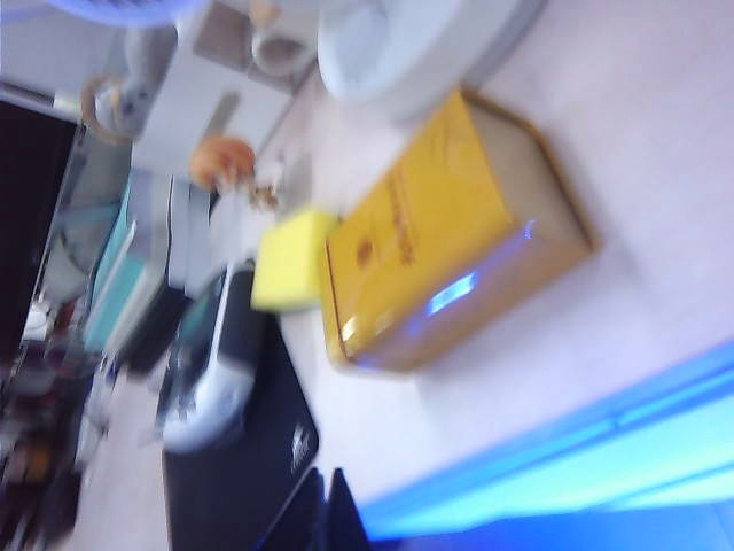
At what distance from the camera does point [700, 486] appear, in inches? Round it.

The depth is 7 in.

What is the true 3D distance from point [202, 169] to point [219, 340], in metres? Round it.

0.15 m or so.

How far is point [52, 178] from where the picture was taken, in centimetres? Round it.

63 cm or so.

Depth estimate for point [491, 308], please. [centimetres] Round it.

The camera is 24 cm from point [491, 308].

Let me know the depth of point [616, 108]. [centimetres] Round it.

22 cm from the camera.

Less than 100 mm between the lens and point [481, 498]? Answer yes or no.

No

